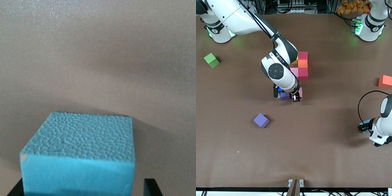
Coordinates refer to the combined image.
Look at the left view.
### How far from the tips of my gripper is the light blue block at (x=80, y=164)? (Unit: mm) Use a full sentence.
Right now, the light blue block at (x=80, y=164) is 60mm from the gripper tips.

